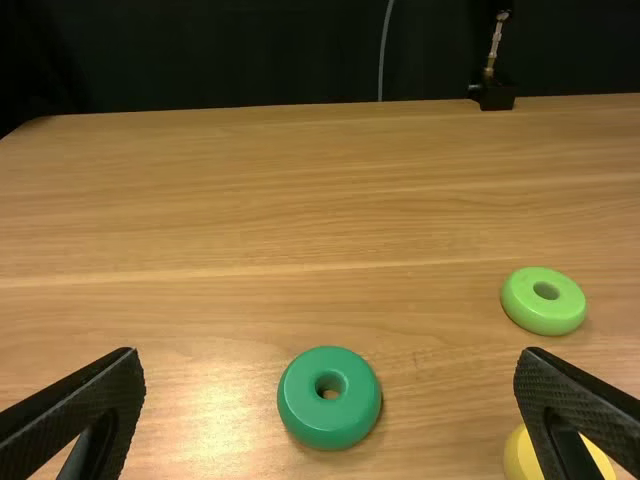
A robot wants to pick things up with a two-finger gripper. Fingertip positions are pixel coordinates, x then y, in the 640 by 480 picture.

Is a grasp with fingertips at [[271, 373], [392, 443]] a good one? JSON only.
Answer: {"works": true}

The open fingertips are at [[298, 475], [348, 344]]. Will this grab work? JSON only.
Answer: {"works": true}

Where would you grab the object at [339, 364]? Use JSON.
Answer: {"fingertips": [[260, 404], [396, 401]]}

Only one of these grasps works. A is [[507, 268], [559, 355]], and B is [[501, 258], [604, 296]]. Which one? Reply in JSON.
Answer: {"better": "A", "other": "slips"}

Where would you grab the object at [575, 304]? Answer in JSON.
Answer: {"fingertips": [[486, 283], [597, 334]]}

